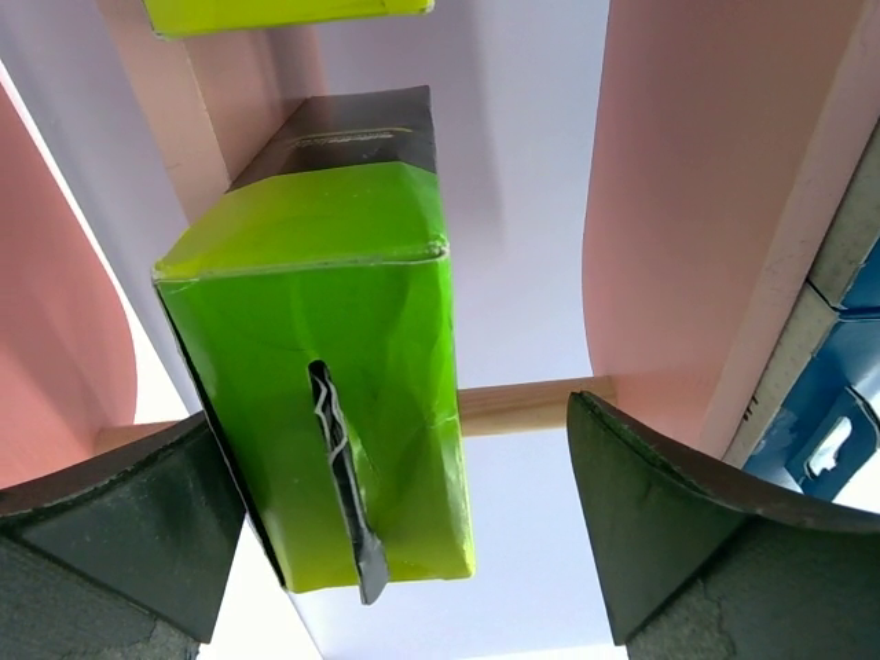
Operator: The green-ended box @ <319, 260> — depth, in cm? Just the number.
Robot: 8.4
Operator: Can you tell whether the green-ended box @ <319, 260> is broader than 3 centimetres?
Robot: yes
